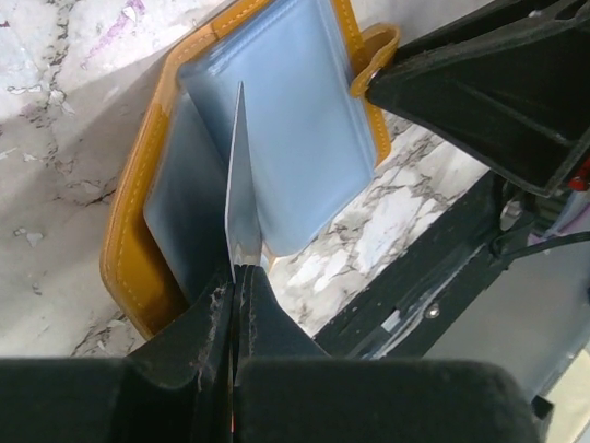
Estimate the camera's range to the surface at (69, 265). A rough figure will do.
about 15 cm
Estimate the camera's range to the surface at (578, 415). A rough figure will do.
about 120 cm
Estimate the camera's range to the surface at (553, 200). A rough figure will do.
about 43 cm
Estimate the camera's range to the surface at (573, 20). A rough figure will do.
about 14 cm
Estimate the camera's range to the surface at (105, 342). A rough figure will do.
about 18 cm
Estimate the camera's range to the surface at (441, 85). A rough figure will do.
about 18 cm
